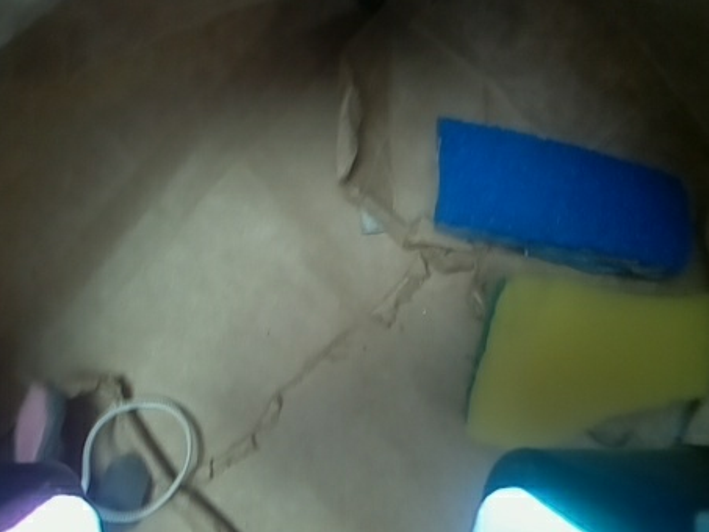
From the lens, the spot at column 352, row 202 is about 6.5 inches away.
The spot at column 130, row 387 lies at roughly 6.1 inches from the camera.
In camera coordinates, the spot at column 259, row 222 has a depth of 6.4 inches.
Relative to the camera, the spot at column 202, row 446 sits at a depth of 6.1 inches.
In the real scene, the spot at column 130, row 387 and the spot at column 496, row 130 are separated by 5.2 inches, point to point.
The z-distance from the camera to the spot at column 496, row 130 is 5.7 inches.
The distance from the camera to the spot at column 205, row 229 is 6.4 inches.
